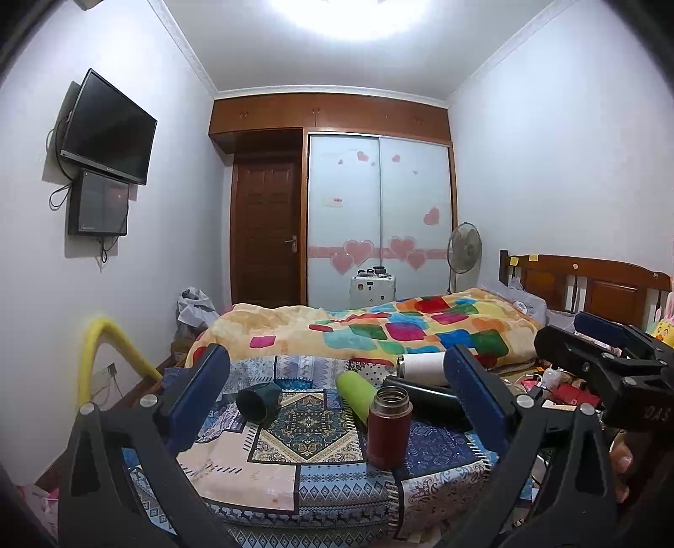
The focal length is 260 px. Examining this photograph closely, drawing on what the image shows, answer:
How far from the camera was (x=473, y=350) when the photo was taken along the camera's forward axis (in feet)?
2.878

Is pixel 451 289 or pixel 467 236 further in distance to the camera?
pixel 451 289

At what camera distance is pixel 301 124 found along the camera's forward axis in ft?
7.258

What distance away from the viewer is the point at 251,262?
2926 millimetres

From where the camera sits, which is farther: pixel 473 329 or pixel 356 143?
pixel 356 143

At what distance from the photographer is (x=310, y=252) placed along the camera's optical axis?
2.382 metres

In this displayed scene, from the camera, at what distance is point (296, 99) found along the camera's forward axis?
217.7 centimetres

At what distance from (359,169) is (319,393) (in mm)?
2203

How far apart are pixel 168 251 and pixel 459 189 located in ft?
8.736

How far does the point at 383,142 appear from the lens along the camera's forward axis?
2.317 m

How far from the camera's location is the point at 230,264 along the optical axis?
2.887m

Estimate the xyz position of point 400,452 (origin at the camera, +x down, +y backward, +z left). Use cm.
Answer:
(25.2, -29.0, -8.7)

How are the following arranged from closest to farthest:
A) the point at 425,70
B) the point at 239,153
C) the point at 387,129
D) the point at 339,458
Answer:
1. the point at 339,458
2. the point at 425,70
3. the point at 387,129
4. the point at 239,153

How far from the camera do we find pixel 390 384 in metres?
0.465

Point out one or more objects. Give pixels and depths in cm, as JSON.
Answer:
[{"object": "dark green cup", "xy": [258, 404], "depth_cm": 41.0}, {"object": "patchwork table cloth", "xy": [236, 468], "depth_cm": 28.1}, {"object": "lime green bottle", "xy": [356, 394], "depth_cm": 44.4}]

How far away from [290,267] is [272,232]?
1.524 feet

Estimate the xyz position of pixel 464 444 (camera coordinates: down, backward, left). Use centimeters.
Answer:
(28.7, -32.0, -21.1)

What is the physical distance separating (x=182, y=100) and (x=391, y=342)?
2261 millimetres
